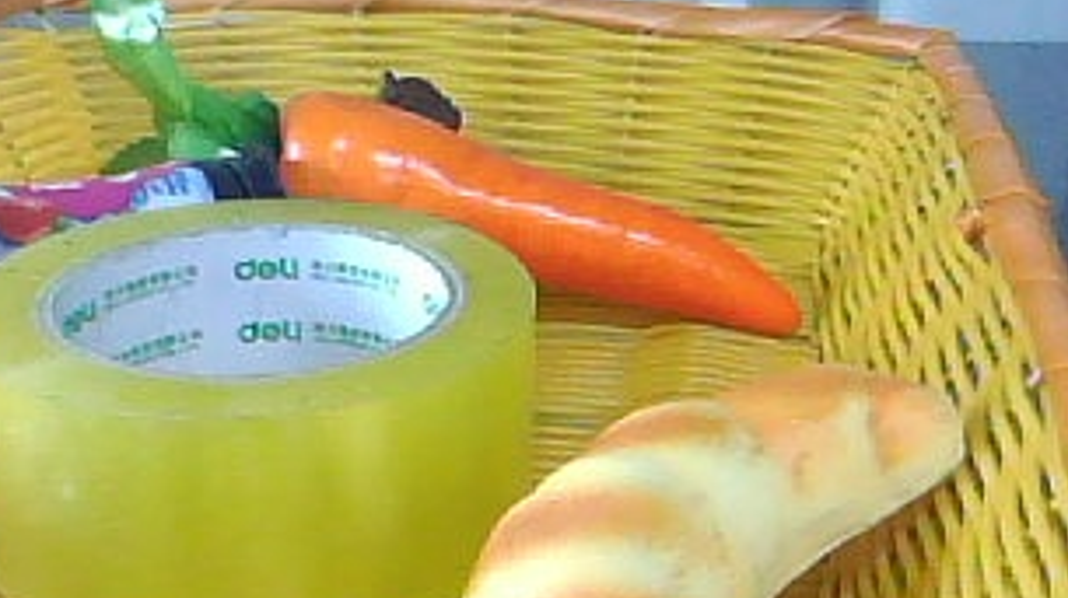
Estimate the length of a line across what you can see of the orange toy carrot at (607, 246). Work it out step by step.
Physical size ≈ 13.9 cm
Opposite edges: (282, 127), (799, 316)
Apparent size = √((799 − 282)² + (316 − 127)²) = 550 px
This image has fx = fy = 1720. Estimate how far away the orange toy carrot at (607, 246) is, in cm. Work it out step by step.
Depth = focal length × physical size ÷ apparent size = 1720 × 13.9 ÷ 550 = 43.5 cm
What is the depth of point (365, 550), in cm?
30.4
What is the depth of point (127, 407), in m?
0.291
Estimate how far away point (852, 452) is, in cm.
29.1
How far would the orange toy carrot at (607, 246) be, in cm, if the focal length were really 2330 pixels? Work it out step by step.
Depth = focal length × physical size ÷ apparent size = 2330 × 13.9 ÷ 550 = 58.9 cm
